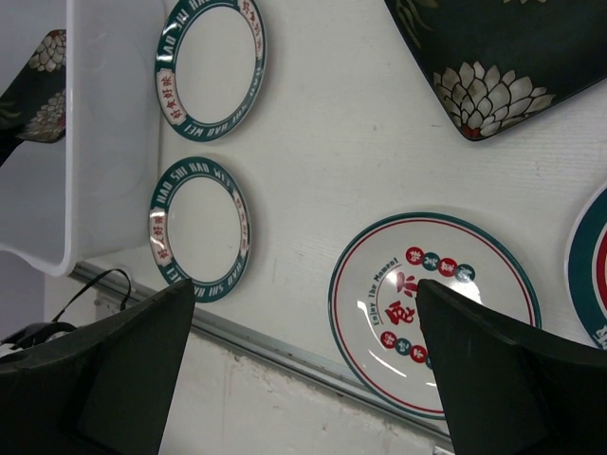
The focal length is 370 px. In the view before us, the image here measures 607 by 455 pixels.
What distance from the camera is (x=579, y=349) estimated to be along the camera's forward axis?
77mm

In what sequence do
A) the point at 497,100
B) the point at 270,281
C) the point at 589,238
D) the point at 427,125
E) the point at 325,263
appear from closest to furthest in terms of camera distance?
the point at 589,238, the point at 497,100, the point at 427,125, the point at 325,263, the point at 270,281

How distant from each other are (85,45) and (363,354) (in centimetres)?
46.9

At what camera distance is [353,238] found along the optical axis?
15.91 inches

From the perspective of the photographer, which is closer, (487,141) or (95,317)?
(487,141)

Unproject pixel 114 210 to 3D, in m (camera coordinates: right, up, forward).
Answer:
(-0.262, 0.026, 0.502)

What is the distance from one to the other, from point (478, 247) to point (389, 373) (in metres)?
0.158

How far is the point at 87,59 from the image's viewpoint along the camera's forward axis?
0.431 metres

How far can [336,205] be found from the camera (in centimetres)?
41.2

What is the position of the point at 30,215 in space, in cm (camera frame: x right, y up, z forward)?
(-48.5, 2.5, 64.5)

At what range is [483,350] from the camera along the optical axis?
9.3 cm

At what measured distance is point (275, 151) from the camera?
1.476 feet

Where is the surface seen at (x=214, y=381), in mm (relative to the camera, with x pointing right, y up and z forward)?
(-133, -216, 528)

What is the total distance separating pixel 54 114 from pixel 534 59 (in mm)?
567

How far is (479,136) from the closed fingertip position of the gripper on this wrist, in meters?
0.237

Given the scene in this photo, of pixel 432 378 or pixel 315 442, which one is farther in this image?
pixel 315 442

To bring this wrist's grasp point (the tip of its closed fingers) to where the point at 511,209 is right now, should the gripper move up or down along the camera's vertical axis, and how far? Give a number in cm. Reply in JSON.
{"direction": "up", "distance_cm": 4.1}

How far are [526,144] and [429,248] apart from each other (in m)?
0.122

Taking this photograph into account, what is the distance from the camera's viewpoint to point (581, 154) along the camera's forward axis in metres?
0.293

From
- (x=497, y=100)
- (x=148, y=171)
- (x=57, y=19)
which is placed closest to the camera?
(x=497, y=100)

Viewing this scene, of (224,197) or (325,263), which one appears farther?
(224,197)

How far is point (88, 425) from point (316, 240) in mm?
357

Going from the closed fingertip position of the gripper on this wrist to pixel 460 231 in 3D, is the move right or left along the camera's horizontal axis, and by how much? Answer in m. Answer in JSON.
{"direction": "right", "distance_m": 0.138}

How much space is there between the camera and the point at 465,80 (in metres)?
0.324

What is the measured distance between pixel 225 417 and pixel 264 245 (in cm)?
25.8

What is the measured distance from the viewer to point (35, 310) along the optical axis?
76.6cm

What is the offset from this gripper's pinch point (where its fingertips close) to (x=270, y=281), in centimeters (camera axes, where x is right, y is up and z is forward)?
(-4.5, -4.1, 31.9)
